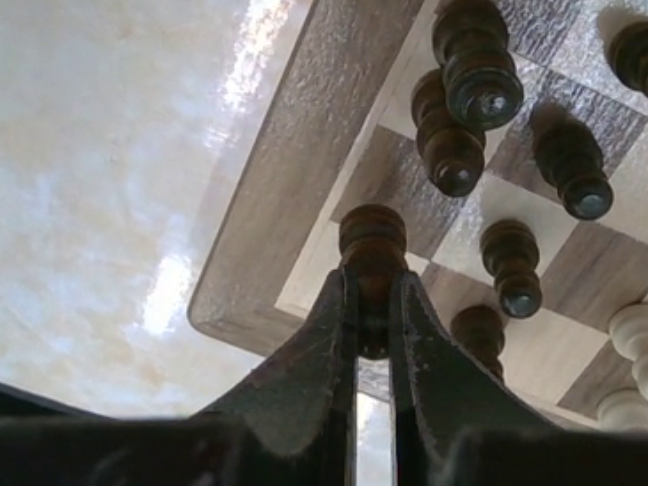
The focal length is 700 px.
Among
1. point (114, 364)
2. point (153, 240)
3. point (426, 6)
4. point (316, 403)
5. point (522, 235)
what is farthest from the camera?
point (114, 364)

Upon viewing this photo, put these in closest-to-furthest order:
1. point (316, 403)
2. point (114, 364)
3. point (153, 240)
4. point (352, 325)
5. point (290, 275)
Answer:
point (316, 403)
point (352, 325)
point (290, 275)
point (153, 240)
point (114, 364)

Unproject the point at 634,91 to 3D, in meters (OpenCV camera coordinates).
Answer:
(0.074, -0.036, 0.158)

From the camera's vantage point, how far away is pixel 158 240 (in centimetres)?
22.7

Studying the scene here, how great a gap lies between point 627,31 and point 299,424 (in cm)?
12.3

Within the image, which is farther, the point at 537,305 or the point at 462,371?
the point at 537,305

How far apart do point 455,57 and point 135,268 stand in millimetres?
144

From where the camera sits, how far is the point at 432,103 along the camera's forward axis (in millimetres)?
152

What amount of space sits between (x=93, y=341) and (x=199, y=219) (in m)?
0.066

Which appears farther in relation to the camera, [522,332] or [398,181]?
[522,332]

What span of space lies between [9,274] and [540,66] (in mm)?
182

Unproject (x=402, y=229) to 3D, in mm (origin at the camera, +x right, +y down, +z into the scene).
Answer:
(19, -3, 163)

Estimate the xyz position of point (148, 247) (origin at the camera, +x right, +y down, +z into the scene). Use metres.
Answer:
(-0.055, 0.001, 0.229)

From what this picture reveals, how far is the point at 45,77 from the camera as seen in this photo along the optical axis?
20.1cm

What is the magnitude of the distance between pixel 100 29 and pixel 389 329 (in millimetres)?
131

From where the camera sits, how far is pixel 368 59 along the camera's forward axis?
163 mm

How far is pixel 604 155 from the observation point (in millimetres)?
168

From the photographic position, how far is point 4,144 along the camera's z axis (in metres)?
0.214

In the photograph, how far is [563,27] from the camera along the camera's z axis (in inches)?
6.00

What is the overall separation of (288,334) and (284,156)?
5.8cm

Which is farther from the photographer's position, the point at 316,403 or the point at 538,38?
the point at 538,38

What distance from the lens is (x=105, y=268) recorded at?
0.235 metres

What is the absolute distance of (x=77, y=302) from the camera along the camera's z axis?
0.801 ft
